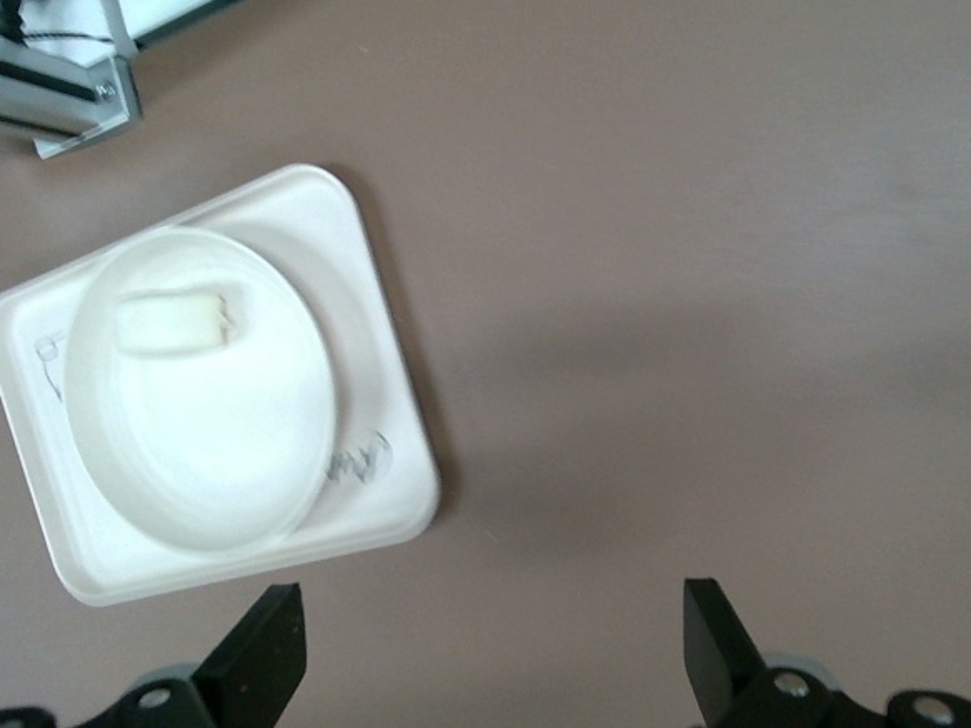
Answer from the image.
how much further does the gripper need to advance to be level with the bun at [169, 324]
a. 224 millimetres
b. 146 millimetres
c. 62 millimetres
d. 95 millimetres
a. 224 millimetres
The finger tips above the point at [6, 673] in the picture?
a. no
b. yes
b. yes
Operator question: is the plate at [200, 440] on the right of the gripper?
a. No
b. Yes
a. No
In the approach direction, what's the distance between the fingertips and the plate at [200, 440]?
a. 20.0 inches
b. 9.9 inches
b. 9.9 inches
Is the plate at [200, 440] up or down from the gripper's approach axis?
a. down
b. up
a. down
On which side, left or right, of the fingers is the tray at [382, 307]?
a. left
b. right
a. left
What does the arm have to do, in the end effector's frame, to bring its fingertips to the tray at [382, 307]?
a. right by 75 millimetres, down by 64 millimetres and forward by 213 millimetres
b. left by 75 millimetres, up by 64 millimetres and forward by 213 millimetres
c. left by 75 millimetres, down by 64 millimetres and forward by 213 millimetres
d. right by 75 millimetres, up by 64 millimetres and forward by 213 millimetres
b. left by 75 millimetres, up by 64 millimetres and forward by 213 millimetres
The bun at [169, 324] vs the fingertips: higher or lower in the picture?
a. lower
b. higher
b. higher
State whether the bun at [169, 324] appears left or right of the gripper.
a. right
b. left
b. left
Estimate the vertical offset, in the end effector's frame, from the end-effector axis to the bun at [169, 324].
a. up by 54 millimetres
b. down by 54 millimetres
a. up by 54 millimetres
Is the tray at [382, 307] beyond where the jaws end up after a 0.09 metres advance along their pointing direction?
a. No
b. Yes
b. Yes
